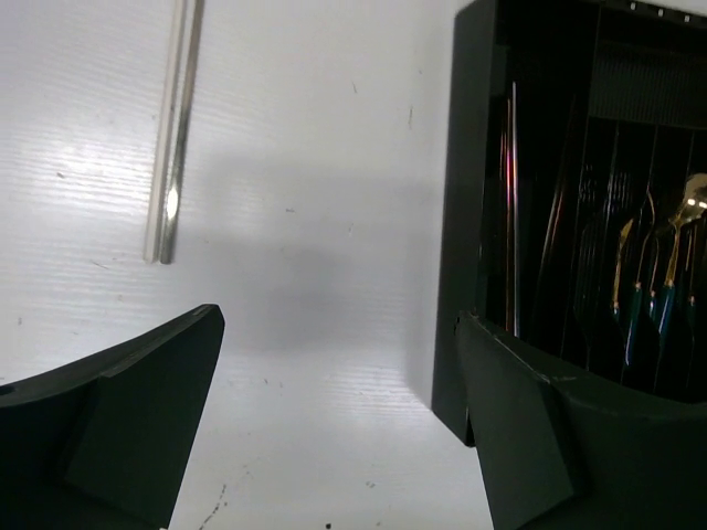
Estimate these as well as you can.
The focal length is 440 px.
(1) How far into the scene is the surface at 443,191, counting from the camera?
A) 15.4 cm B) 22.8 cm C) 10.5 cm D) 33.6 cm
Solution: D
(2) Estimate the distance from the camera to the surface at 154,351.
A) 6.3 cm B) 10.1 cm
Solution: B
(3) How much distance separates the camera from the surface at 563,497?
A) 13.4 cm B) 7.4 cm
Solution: B
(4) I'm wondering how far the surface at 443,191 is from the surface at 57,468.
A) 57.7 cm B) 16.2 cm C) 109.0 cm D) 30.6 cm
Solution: D
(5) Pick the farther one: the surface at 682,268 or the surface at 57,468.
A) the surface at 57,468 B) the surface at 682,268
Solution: B
